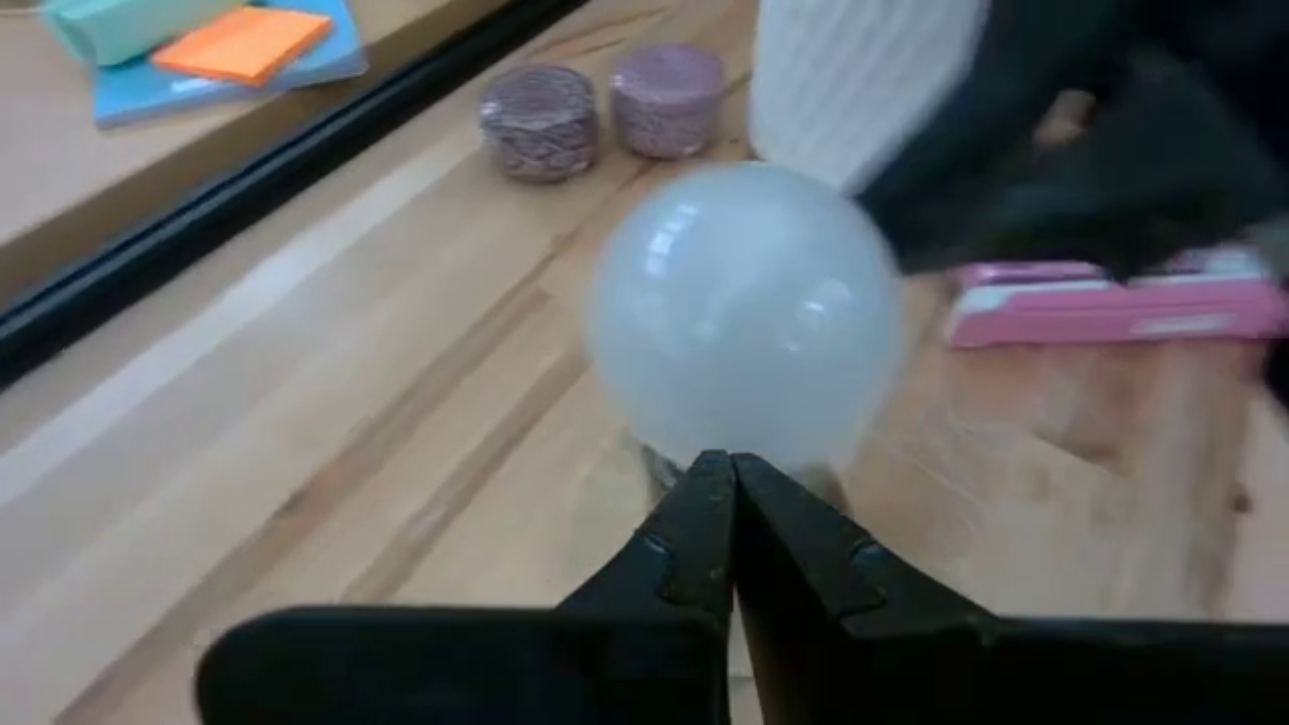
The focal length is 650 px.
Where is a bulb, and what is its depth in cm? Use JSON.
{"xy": [746, 335], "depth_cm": 11.5}
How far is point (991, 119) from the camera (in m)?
0.13
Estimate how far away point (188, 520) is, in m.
0.24
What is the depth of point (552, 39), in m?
0.44
